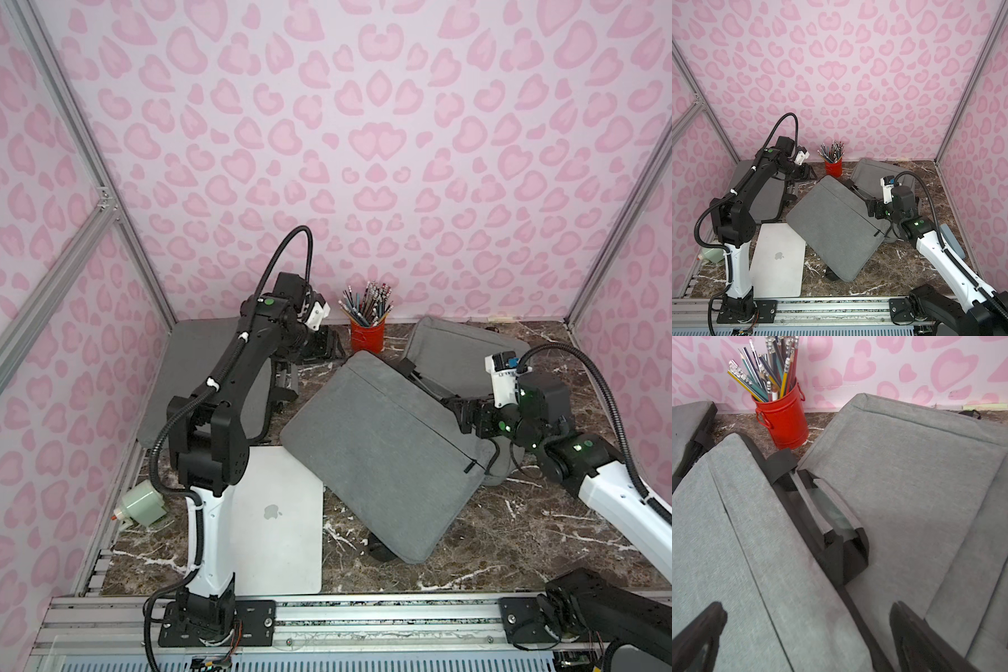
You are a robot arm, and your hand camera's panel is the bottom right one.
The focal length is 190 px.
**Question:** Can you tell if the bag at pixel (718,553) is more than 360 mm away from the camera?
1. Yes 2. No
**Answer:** 2

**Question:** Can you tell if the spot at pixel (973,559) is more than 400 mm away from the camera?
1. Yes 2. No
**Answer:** 2

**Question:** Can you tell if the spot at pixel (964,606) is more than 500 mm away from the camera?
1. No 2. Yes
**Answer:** 1

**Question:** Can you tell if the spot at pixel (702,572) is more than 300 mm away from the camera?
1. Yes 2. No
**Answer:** 2

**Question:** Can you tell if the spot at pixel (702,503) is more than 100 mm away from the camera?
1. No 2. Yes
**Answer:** 2

